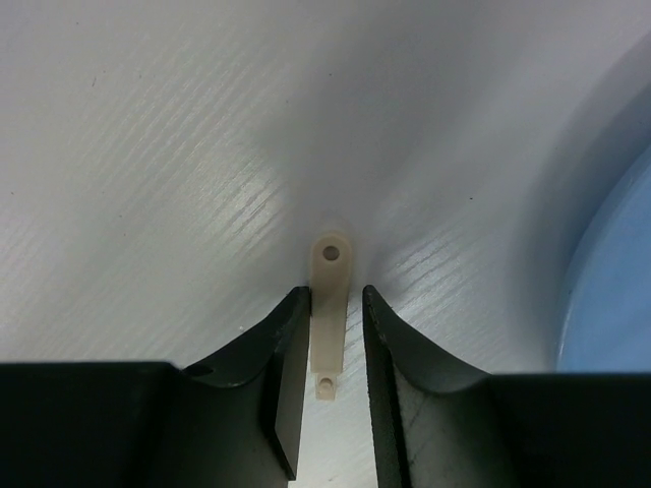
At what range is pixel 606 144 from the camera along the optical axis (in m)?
0.130

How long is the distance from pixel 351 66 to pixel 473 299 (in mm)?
93

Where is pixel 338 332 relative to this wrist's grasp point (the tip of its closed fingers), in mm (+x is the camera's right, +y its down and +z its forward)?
(2, 15, 3)

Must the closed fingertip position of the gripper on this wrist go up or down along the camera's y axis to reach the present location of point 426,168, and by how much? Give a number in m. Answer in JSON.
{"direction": "up", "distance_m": 0.045}

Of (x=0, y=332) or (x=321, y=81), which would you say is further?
(x=0, y=332)

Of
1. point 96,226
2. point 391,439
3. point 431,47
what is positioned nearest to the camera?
point 391,439

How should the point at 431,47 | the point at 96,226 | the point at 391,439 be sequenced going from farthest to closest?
the point at 96,226
the point at 431,47
the point at 391,439

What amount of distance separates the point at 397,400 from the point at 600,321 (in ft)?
0.393

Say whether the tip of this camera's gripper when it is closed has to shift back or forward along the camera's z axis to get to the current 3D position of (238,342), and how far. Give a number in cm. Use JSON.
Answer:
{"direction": "back", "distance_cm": 5.7}

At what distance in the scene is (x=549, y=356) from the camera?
0.158m

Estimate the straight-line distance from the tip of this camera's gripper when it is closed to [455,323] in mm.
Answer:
49

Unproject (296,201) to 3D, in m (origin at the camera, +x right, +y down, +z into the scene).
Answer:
(-0.012, -0.015, 0.137)

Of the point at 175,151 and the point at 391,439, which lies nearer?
the point at 391,439

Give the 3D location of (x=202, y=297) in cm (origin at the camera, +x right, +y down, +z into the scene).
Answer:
(-4.8, 2.0, 15.0)

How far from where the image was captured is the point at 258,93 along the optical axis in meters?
0.126

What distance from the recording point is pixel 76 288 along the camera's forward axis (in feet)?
0.491

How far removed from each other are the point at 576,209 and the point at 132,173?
15.3cm

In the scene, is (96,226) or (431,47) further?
(96,226)

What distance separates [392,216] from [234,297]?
66 mm

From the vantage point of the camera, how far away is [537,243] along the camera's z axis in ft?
0.464

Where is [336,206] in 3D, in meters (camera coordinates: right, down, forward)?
(0.002, -0.013, 0.138)

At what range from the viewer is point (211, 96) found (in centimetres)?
12.6

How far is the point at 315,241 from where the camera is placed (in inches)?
5.60

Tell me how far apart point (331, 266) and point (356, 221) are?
19 mm

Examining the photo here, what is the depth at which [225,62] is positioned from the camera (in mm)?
123

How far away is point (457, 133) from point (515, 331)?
8.1 cm

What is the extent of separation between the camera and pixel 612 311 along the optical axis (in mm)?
145
